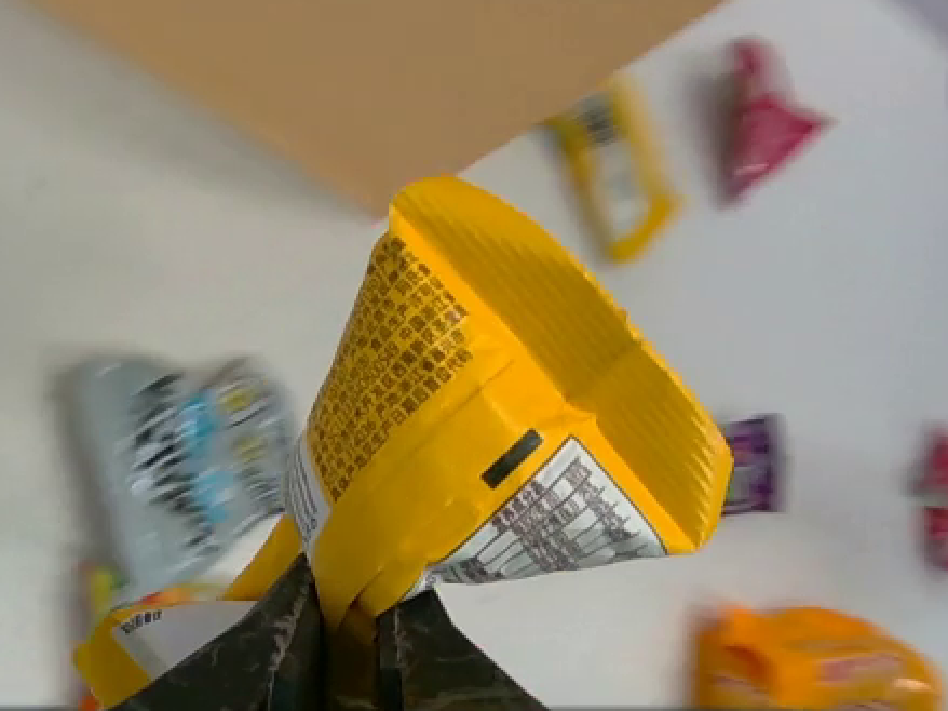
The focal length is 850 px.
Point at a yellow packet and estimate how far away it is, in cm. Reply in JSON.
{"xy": [605, 135], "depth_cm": 44.3}
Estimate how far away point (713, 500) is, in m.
0.114
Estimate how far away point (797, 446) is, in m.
0.552
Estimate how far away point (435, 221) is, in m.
0.120
